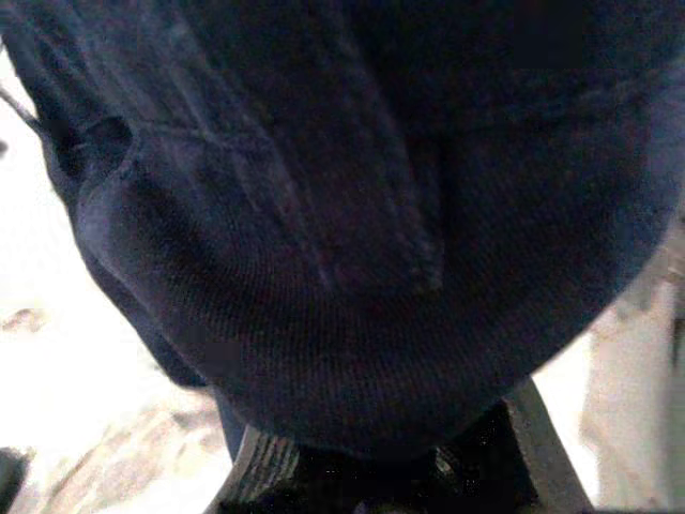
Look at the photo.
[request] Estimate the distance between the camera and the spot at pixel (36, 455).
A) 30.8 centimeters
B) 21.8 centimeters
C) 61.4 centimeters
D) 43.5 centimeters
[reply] C
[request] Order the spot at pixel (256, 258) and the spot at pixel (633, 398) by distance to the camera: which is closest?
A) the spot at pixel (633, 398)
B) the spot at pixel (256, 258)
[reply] B
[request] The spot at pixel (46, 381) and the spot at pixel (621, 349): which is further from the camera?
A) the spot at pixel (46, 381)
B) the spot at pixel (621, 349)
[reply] B
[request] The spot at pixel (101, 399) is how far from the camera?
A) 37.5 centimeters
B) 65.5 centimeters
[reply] B
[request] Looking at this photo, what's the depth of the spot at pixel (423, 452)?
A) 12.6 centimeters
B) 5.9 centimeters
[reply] B
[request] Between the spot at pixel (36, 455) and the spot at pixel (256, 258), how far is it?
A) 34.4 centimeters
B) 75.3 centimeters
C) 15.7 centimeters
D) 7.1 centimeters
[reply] B
